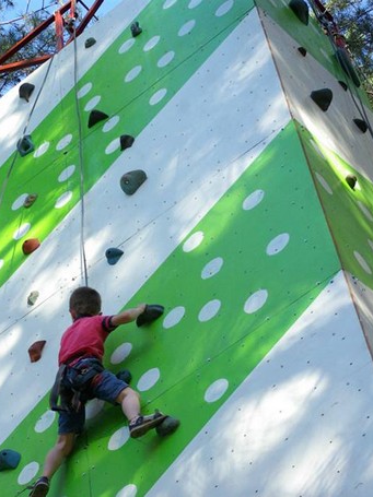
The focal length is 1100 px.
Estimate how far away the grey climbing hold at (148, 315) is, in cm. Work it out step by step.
Endpoints: (155, 303), (140, 327)
True span ≈ 9.7 cm
Span in pixels = √((155 - 140)² + (327 - 303)²) = 28 px
Depth = focal length × true span / span in pixels = 1100 × 9.7 / 28 = 381.1 cm
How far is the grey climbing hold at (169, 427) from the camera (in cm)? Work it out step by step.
Endpoints: (159, 435), (176, 418)
True span ≈ 7.7 cm
Span in pixels = √((176 - 159)² + (435 - 418)²) = 24 px
Depth = focal length × true span / span in pixels = 1100 × 7.7 / 24 = 352.9 cm
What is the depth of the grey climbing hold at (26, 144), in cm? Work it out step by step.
Endpoints: (24, 135), (24, 156)
True span ≈ 10.1 cm
Span in pixels = 156 - 135 = 21 px
Depth = focal length × true span / span in pixels = 1100 × 10.1 / 21 = 529.0 cm
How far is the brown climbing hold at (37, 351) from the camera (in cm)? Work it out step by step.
Endpoints: (39, 340), (32, 363)
True span ≈ 9.3 cm
Span in pixels = √((39 - 32)² + (363 - 340)²) = 24 px
Depth = focal length × true span / span in pixels = 1100 × 9.3 / 24 = 426.2 cm
